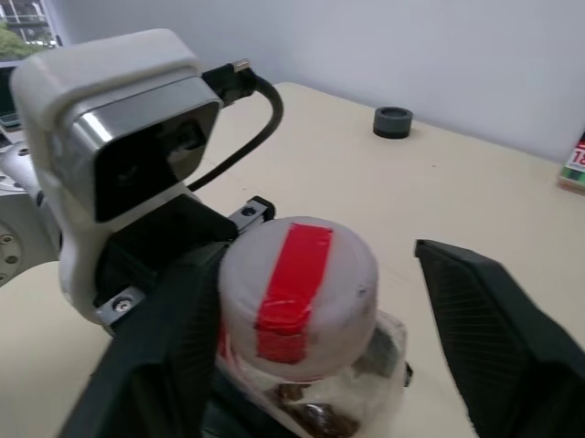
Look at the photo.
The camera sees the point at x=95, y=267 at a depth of 14.1 cm.
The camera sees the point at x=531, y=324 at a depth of 6.4 cm.
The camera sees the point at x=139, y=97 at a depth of 9.6 cm.
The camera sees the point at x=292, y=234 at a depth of 9.8 cm.
